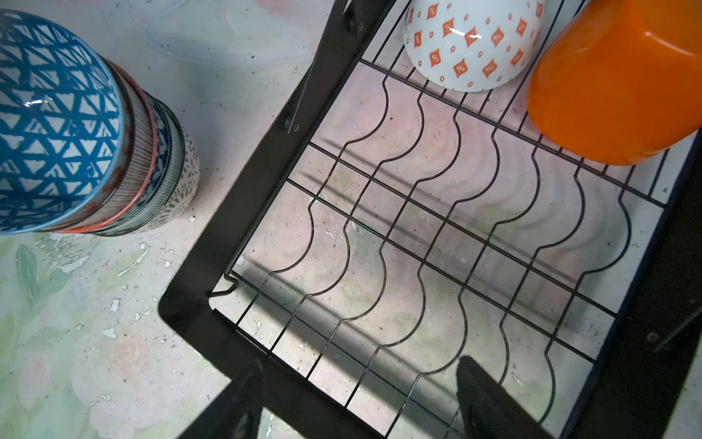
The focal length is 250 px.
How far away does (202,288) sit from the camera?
197 mm

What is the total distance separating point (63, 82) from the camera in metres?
0.164

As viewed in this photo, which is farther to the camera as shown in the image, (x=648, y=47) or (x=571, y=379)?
(x=571, y=379)

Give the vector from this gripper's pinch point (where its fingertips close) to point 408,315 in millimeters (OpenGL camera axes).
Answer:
(45, -19, -120)

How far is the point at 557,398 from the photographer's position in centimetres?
19.6

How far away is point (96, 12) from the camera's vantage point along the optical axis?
30.9 centimetres

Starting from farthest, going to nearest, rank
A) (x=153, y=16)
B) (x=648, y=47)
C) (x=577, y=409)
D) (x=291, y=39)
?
(x=153, y=16) > (x=291, y=39) > (x=577, y=409) > (x=648, y=47)

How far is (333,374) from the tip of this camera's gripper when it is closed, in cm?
13.9

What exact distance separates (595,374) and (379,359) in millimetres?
155

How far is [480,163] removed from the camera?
0.222m

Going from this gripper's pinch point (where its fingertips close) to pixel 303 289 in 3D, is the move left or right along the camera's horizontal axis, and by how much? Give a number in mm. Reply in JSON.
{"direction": "left", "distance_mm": 48}

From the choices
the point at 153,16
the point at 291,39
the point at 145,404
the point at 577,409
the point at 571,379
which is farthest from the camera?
the point at 153,16

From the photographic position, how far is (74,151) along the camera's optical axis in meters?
0.176

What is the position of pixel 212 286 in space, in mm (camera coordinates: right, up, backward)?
(-121, -45, -207)

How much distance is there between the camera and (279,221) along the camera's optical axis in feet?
0.781

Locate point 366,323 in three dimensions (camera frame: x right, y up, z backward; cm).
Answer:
(0.8, -7.7, -21.7)

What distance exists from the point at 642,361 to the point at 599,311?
49 millimetres

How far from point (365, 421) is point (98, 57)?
302 mm

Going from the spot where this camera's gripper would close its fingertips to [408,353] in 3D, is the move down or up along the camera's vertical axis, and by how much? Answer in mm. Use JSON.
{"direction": "down", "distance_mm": 48}

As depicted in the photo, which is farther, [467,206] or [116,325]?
[116,325]

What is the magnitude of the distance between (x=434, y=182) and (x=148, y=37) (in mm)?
368

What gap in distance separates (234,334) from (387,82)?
0.262 metres

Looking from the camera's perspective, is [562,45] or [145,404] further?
[145,404]

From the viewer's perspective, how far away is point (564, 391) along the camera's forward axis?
0.643ft

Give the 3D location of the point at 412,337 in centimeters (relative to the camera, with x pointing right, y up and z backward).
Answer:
(4.7, -8.7, -21.2)

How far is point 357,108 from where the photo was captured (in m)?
0.246

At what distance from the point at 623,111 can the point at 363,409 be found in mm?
276
